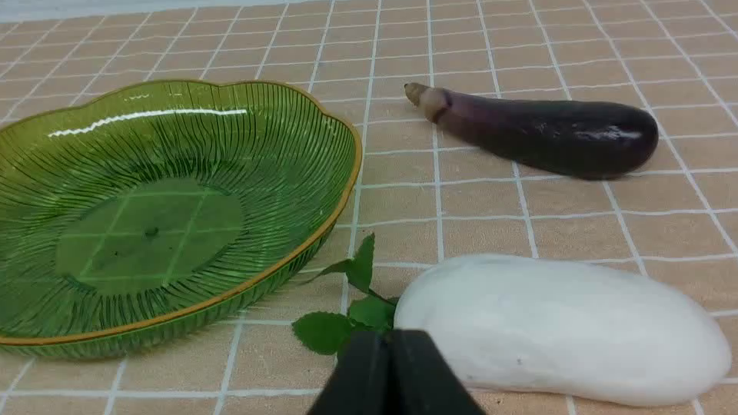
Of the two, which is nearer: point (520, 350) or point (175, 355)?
point (520, 350)

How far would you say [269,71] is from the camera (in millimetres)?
588

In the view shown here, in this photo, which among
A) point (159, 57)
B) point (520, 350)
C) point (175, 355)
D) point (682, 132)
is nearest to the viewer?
point (520, 350)

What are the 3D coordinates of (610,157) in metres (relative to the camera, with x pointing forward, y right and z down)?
(0.387, 0.134, -0.028)

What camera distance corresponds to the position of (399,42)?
2.016 feet

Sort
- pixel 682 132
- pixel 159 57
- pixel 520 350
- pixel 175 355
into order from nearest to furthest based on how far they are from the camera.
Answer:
pixel 520 350 → pixel 175 355 → pixel 682 132 → pixel 159 57

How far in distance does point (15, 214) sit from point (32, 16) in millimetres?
431

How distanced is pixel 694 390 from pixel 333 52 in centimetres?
43.0

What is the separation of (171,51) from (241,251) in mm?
335

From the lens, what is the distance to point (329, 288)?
0.350m

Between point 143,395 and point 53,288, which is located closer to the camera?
point 143,395

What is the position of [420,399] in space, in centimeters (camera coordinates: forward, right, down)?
(9.1, 0.7, 2.5)

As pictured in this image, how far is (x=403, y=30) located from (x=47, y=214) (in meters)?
0.353

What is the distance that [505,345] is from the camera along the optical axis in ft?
0.882

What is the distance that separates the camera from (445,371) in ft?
0.323

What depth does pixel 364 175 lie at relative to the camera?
1.436 ft

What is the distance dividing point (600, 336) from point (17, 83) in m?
0.554

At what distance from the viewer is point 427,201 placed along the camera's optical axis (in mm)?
406

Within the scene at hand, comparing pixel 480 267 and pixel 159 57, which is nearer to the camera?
pixel 480 267

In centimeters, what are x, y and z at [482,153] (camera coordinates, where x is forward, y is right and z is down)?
(44.6, 7.3, -3.5)

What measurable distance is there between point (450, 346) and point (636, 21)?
1.446 ft

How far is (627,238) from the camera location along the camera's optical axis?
36.2cm

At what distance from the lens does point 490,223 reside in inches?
15.09
